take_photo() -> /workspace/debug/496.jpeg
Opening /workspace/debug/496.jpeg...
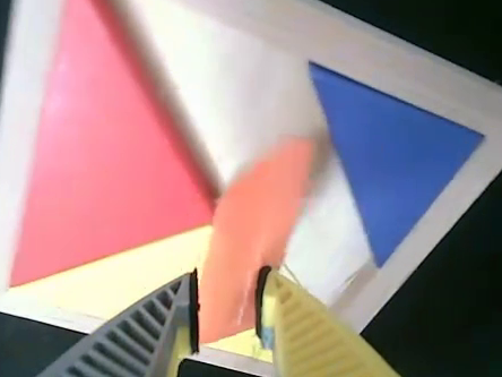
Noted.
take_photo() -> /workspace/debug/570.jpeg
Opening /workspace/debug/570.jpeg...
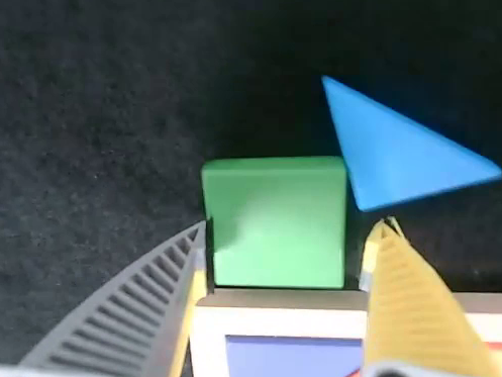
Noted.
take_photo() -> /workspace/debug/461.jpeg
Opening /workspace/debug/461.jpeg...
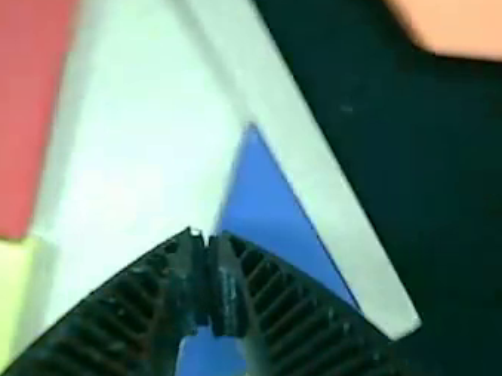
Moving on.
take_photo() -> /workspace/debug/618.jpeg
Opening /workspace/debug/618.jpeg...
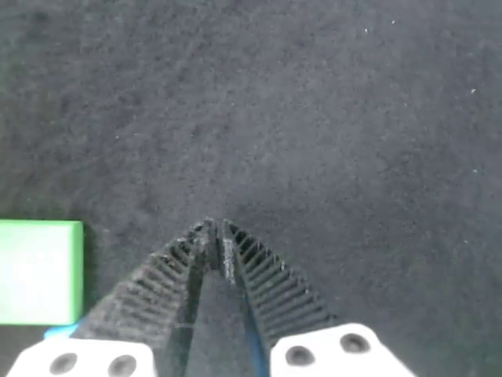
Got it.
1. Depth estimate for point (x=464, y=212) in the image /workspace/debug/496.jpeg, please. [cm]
15.1
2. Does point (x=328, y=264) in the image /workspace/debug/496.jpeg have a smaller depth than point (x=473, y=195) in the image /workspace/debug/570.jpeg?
No
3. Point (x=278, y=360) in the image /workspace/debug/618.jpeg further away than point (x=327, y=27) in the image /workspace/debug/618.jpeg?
No
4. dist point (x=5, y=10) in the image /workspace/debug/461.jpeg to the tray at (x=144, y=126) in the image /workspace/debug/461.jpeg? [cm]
3.4
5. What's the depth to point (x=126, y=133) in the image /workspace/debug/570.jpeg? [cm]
12.1
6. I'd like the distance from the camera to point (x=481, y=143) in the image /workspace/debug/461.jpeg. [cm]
15.1
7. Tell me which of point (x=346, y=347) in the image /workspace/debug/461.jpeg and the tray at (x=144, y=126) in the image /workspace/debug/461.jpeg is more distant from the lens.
tray at (x=144, y=126) in the image /workspace/debug/461.jpeg
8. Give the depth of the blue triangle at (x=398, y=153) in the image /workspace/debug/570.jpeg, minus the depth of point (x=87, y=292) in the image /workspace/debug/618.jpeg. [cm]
-2.4
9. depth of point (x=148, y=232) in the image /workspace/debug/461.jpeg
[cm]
14.8
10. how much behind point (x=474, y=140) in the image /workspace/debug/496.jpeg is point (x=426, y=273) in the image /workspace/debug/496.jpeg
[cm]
3.0
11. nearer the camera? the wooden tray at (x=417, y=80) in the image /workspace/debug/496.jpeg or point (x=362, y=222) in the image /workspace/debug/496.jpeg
wooden tray at (x=417, y=80) in the image /workspace/debug/496.jpeg
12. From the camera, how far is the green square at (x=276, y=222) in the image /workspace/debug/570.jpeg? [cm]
11.6
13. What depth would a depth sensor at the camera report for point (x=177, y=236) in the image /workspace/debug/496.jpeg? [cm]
15.4
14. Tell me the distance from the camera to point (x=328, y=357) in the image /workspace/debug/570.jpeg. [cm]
13.7
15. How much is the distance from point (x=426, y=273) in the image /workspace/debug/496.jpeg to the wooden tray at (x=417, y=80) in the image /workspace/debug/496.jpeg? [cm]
6.8
